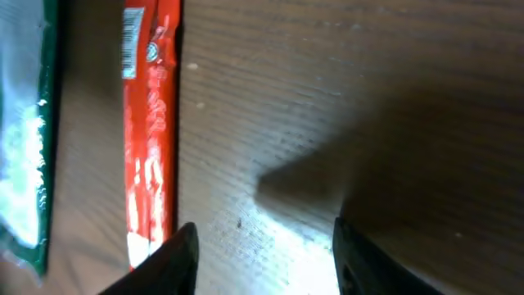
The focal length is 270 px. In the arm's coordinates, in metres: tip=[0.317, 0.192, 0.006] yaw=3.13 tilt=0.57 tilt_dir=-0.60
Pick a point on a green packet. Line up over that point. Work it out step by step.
Green packet: pixel (28, 15)
Spot straight below the gripper: (279, 225)
Error right in the image ≈ -0.151 m
Error up in the image ≈ 0.100 m
Image right, in the arm's axes = (cos(yaw), sin(yaw)) = (cos(3.13), sin(3.13)) = (-1.000, 0.012)
Image up, in the arm's axes = (-sin(yaw), cos(yaw)) = (-0.012, -1.000)
Move = error right × image right + error up × image up = -0.151 × (-1.000, 0.012) + 0.100 × (-0.012, -1.000) = (0.150, -0.102) m
Target = tip + move = (0.317, 0.192) + (0.150, -0.102) = (0.467, 0.090) m
Length of the move = √(0.150² + (-0.102)²) = 0.181 m
Lined up before moving (within 0.02 m)? 0.181 ≥ 0.02, so no
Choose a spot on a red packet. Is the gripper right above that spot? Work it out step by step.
Red packet: pixel (151, 15)
Spot straight below the gripper: (279, 225)
Error right in the image ≈ -0.061 m
Error up in the image ≈ 0.089 m
Image right, in the arm's axes = (cos(yaw), sin(yaw)) = (cos(3.13), sin(3.13)) = (-1.000, 0.012)
Image up, in the arm's axes = (-sin(yaw), cos(yaw)) = (-0.012, -1.000)
Move = error right × image right + error up × image up = -0.061 × (-1.000, 0.012) + 0.089 × (-0.012, -1.000) = (0.060, -0.090) m
Target = tip + move = (0.317, 0.192) + (0.060, -0.090) = (0.377, 0.102) m
Length of the move = √(0.060² + (-0.090)²) = 0.108 m
Lined up (within 0.02 m)? 0.108 ≥ 0.02, so no
